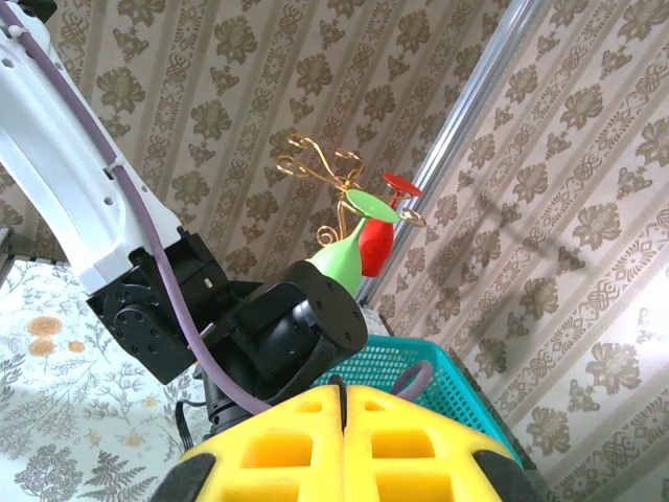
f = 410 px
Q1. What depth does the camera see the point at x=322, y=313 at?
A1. 9.6 inches

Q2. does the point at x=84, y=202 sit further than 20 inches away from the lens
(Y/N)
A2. N

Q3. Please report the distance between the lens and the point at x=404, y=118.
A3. 32.0 inches

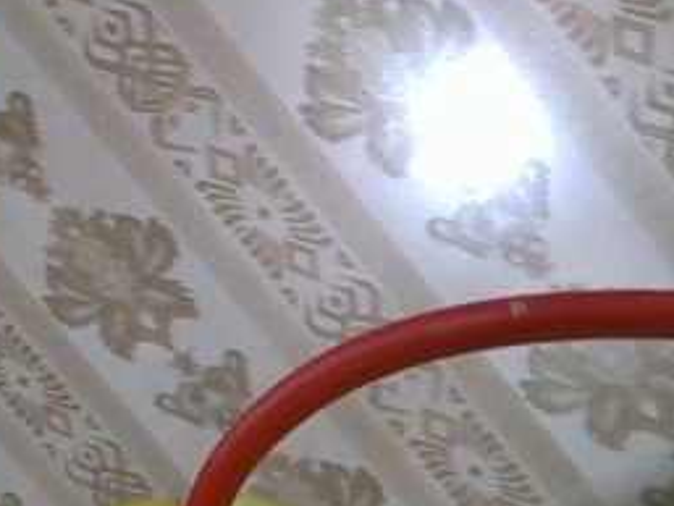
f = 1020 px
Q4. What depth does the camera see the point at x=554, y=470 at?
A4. 16.5 inches

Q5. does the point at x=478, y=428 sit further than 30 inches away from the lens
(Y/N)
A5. N

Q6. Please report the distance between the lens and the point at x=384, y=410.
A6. 16.6 inches

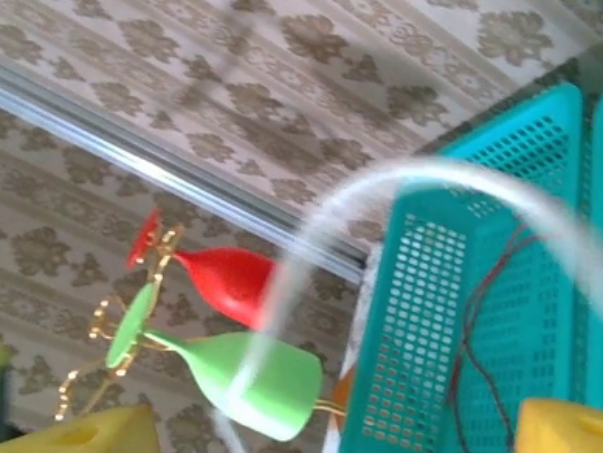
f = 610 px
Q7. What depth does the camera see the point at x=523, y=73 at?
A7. 22.3 inches

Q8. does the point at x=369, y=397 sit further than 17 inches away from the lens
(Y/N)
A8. Y

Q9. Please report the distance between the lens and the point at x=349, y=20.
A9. 22.5 inches

